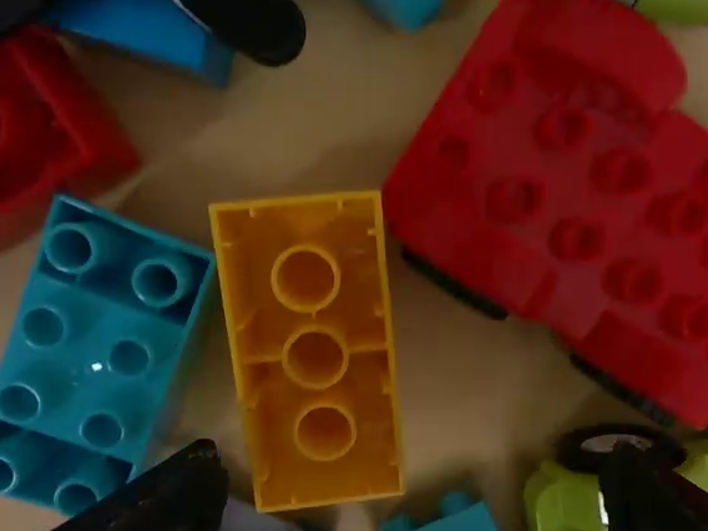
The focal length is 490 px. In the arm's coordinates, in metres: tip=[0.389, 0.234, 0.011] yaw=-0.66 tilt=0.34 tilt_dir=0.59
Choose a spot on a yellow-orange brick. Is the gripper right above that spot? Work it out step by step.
Yellow-orange brick: at (314, 350)
Going straight down, the gripper lands at: (407, 450)
Offset right in the picture ≈ -0.020 m
Offset up in the picture ≈ 0.020 m
Picture right, in the arm's axes = (cos(yaw), sin(yaw)) = (cos(-0.66), sin(-0.66)) = (0.790, -0.613)
Picture up, in the arm's axes = (-sin(yaw), cos(yaw)) = (0.613, 0.790)
Move = offset right * picture right + offset up * picture up = -0.020 * (0.790, -0.613) + 0.020 * (0.613, 0.790) = (-0.004, 0.028) m
Target = tip + move = (0.389, 0.234) + (-0.004, 0.028) = (0.385, 0.262) m
Distance to move = sqrt((-0.004)^2 + 0.028^2) = 0.028 m
Lined up (within 0.02 m)? 0.028 >= 0.02, so no
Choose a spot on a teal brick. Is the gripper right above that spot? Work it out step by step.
Teal brick: at (94, 350)
Going straight down, the gripper lands at: (407, 450)
Offset right in the picture ≈ -0.062 m
Offset up in the picture ≈ 0.023 m
Picture right, in the arm's axes = (cos(yaw), sin(yaw)) = (cos(-0.66), sin(-0.66)) = (0.790, -0.613)
Picture up, in the arm's axes = (-sin(yaw), cos(yaw)) = (0.613, 0.790)
Move = offset right * picture right + offset up * picture up = -0.062 * (0.790, -0.613) + 0.023 * (0.613, 0.790) = (-0.035, 0.056) m
Target = tip + move = (0.389, 0.234) + (-0.035, 0.056) = (0.354, 0.290) m
Distance to move = sqrt((-0.035)^2 + 0.056^2) = 0.066 m
Lined up (within 0.02 m)? 0.066 >= 0.02, so no
